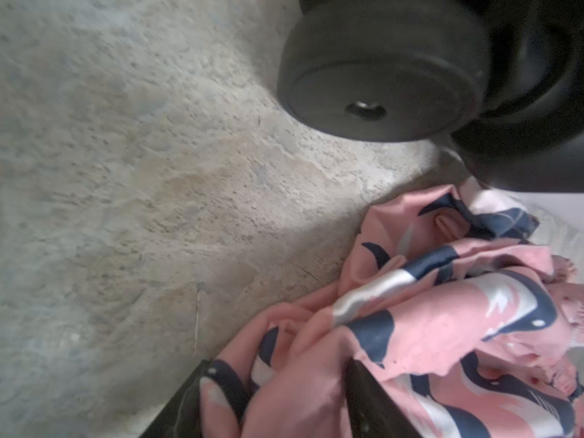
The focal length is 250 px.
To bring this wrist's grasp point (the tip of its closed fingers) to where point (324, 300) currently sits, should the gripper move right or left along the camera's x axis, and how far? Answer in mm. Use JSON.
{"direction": "right", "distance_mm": 20}

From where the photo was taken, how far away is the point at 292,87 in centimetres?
7.1

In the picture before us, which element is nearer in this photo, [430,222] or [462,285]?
[462,285]

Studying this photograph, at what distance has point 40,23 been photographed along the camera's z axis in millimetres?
60

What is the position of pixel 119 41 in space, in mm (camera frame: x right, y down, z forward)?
(-48, -46, 68)

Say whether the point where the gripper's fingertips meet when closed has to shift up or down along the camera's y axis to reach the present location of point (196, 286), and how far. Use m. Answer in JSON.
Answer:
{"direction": "up", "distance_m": 0.032}

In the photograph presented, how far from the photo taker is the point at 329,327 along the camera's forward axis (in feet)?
0.292

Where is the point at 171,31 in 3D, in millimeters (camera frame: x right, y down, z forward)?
(-36, -52, 73)

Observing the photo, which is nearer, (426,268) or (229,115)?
(229,115)

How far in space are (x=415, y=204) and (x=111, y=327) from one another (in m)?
0.134

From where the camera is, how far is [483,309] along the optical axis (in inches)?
3.94

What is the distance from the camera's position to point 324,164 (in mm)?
106

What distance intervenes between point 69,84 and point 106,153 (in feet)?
0.057

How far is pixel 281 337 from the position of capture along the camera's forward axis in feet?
0.305

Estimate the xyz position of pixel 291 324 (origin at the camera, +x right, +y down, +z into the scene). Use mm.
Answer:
(-1, 40, 97)

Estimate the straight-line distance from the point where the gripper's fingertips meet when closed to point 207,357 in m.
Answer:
0.028

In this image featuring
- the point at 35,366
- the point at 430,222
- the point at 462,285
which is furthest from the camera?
the point at 430,222

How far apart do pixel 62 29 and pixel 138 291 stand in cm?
7.0

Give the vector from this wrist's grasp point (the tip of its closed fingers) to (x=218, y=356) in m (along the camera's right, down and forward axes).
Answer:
(-0.024, -0.005, 0.002)

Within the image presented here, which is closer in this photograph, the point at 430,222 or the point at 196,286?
the point at 196,286

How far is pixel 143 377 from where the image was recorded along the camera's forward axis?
0.081m

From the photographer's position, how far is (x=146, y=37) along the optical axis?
7.0cm

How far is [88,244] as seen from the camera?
2.72 inches

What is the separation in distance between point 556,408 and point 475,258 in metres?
0.081

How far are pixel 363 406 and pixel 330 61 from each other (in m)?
0.089

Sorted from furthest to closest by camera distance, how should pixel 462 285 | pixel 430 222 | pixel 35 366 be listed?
pixel 430 222, pixel 462 285, pixel 35 366
